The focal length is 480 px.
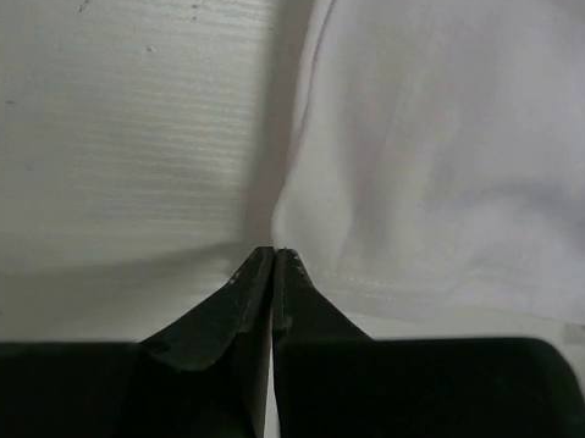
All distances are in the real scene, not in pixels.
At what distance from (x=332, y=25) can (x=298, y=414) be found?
130 millimetres

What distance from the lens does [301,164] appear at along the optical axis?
151 millimetres

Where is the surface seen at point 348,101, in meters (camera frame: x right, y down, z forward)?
(0.018, -0.037, 0.149)

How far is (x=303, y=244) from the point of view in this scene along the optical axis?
0.161 meters

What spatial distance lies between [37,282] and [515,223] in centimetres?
17.1

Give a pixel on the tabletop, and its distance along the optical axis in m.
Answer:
[92,90], 0.126 m

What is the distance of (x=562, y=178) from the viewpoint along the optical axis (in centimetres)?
18.5

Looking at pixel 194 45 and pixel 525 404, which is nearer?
pixel 525 404

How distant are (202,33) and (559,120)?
5.18 inches

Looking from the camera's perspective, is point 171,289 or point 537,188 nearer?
point 171,289

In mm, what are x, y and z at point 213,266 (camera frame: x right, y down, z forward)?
(-26, 15, 156)

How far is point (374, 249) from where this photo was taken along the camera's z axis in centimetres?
16.8

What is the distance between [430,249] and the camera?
175 millimetres

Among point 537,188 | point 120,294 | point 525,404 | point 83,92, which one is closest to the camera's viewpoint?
point 525,404

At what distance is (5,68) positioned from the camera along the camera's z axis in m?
0.116

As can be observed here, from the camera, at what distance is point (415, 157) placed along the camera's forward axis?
16.0 cm

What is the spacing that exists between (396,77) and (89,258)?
0.356 feet

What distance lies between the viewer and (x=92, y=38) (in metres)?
0.122
